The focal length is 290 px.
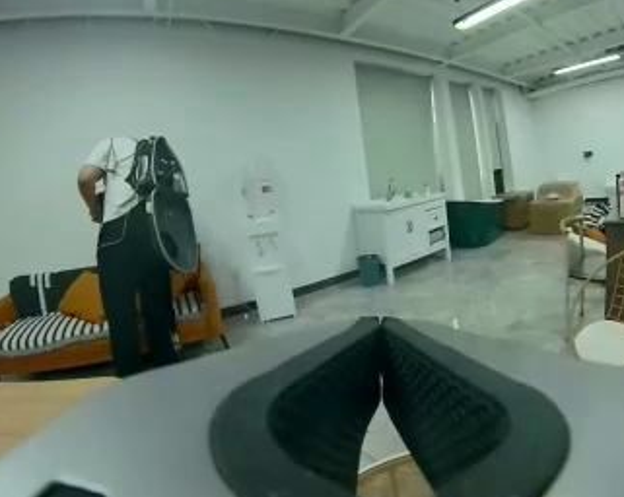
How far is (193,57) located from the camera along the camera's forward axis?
2.255 metres

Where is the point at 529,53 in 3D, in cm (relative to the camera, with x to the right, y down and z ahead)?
(338.4, -298.2, 311.5)

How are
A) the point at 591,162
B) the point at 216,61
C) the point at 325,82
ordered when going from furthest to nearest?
the point at 591,162 > the point at 325,82 > the point at 216,61

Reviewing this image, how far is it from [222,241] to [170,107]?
1235 mm

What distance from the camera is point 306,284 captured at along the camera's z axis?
10.012 ft

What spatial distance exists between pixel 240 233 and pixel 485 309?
212.4cm

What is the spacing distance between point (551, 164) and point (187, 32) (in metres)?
6.161

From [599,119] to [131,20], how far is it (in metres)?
6.908

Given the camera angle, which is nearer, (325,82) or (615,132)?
(325,82)

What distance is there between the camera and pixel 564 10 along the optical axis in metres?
1.736

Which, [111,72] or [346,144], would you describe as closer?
[111,72]

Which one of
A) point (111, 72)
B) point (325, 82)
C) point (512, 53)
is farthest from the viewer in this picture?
point (512, 53)

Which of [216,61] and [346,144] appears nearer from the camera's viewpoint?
[216,61]

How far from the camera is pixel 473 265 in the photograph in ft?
9.487

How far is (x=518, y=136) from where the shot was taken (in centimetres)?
405.4

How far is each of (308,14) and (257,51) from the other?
65.3 cm

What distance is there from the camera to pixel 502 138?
4020 mm

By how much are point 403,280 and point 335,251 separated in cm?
76.1

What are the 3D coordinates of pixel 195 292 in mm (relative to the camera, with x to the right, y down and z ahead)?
(-872, 343, 2274)

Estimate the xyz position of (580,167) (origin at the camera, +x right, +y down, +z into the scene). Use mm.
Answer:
(4921, -1248, 3897)

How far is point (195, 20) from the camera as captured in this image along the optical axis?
85.81 inches

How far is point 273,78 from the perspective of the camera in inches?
101.37

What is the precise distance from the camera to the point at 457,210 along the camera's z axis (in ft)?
10.939
